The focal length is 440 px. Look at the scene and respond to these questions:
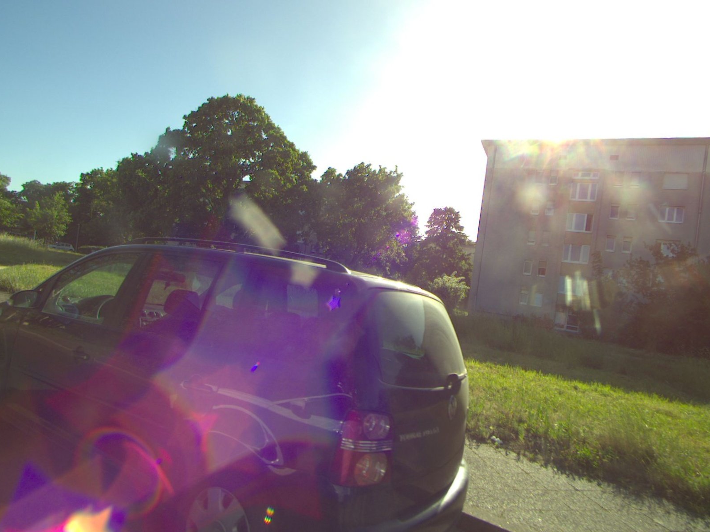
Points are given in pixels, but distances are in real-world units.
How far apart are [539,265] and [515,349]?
29769mm

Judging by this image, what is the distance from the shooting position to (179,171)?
33.2m

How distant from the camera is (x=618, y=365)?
36.5 feet

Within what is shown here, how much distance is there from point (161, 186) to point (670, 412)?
3627 cm

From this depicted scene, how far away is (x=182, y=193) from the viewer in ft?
113

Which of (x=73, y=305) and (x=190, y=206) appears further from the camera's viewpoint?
(x=190, y=206)

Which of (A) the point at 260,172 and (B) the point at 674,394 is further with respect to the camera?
(A) the point at 260,172

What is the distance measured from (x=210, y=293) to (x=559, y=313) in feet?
134

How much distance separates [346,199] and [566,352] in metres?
33.0

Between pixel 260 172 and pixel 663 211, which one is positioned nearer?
pixel 260 172

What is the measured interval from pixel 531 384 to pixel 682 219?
1450 inches

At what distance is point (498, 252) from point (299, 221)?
18568 mm

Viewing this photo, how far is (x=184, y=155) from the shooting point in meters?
36.3

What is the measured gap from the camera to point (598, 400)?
7.07 metres

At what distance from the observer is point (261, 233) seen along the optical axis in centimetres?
4081

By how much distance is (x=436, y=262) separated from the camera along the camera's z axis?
51.8m

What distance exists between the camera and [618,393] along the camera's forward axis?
7913 mm

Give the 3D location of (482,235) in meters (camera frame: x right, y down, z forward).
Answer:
(12.10, -2.77, 41.61)

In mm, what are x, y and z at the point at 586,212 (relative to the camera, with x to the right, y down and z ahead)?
(20084, -4500, 38185)

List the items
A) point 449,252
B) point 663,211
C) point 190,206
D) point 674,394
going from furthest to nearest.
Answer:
point 449,252
point 663,211
point 190,206
point 674,394

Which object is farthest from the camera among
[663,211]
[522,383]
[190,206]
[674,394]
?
[663,211]

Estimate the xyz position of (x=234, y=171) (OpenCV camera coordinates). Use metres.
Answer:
(-9.67, -7.29, 35.22)

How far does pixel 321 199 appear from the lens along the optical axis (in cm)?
4172
